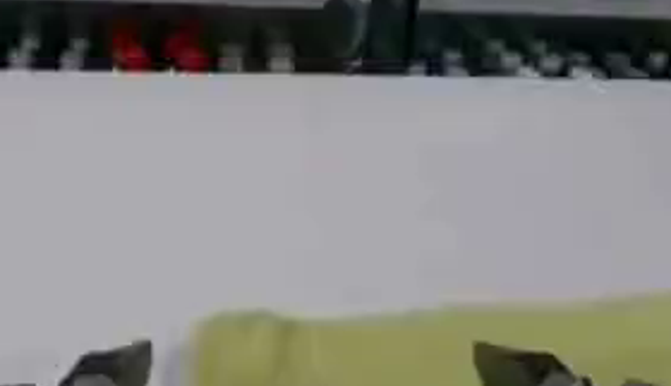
Q1. Let me know whether the surface at (303, 303) is farther from the camera than 20 cm.
Options: Yes | No
A1. Yes

Q2. Relative to the camera, is the surface at (399, 193) nearer than the surface at (655, 135)?
Options: Yes | No
A2. Yes

Q3. How much extra depth does the surface at (128, 243) have over the surface at (166, 341)?
Options: 2 cm | 5 cm | 1 cm | 3 cm
A3. 5 cm

Q4. Which of the surface at (202, 27) or the surface at (451, 226) is the shorter distance from the camera?
Options: the surface at (451, 226) | the surface at (202, 27)
A4. the surface at (451, 226)

Q5. From the surface at (399, 193), how far is the surface at (655, 135)?
Options: 11 cm | 20 cm | 6 cm
A5. 20 cm

Q6. In three-dimensional space, how far apart are the surface at (166, 341) and the surface at (128, 243)?
Options: 12 cm | 4 cm | 7 cm
A6. 7 cm

Q7. Please compute the straight-line distance between the surface at (451, 226) and the surface at (303, 303).
Options: 10 cm | 16 cm | 6 cm | 4 cm
A7. 10 cm

